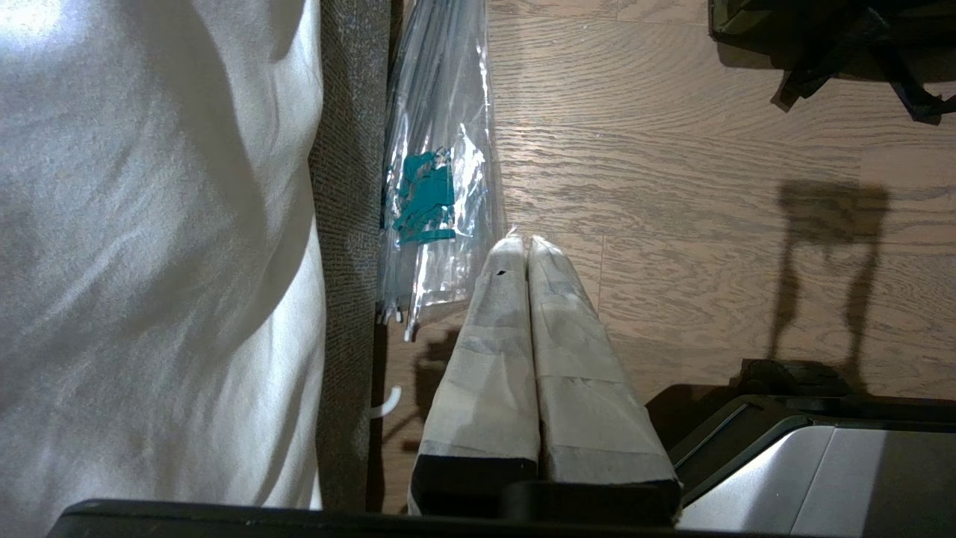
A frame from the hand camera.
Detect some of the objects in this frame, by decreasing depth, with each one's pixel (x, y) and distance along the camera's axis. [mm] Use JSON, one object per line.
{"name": "clear plastic bag", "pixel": [443, 209], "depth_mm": 498}
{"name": "white bed sheet", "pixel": [162, 311], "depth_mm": 164}

